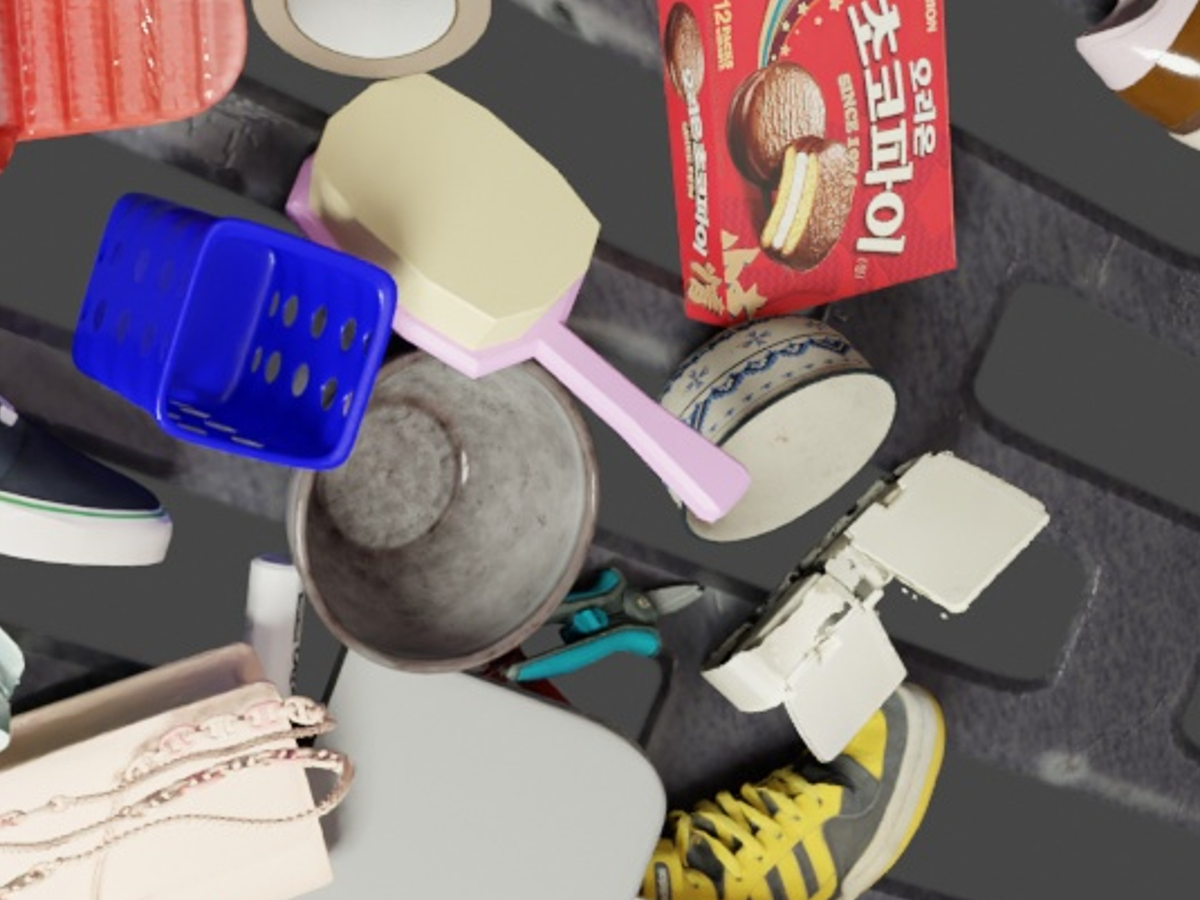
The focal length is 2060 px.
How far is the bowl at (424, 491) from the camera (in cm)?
89.9
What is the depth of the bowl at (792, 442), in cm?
95.9
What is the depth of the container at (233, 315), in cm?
81.5
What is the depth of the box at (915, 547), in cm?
95.3
